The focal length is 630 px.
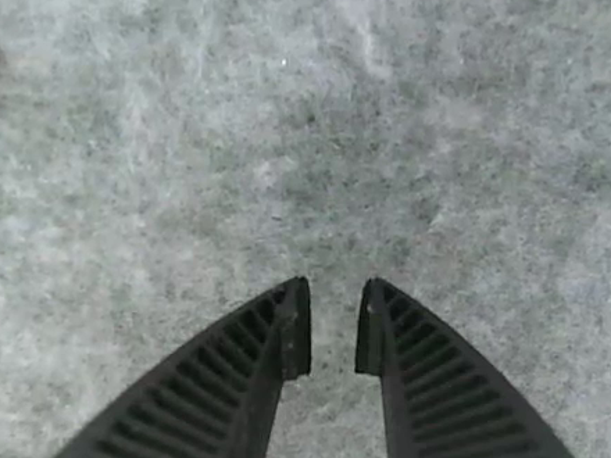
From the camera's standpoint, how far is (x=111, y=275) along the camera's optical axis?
0.14 m

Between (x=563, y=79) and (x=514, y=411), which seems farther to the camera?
(x=563, y=79)

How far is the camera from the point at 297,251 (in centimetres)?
14.1

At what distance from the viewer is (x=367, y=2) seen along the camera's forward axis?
0.430 feet

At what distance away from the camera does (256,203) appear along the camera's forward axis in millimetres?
139

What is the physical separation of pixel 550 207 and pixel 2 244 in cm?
12.1

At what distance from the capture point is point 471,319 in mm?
144

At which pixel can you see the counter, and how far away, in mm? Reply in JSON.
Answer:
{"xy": [518, 74], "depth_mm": 135}

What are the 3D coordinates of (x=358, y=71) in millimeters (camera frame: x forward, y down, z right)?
(134, -34, 12)

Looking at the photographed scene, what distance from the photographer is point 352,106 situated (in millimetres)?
135

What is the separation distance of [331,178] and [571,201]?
5.5 cm

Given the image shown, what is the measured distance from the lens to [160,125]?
5.34 inches

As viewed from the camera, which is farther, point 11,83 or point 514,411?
point 11,83

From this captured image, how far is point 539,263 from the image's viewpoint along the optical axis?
14.2cm

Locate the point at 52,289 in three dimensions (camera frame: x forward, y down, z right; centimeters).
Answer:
(14.2, 1.3, -5.5)

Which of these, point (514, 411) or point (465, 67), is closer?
point (514, 411)

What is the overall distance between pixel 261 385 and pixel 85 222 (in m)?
0.06

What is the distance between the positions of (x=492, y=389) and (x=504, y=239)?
2.06 inches
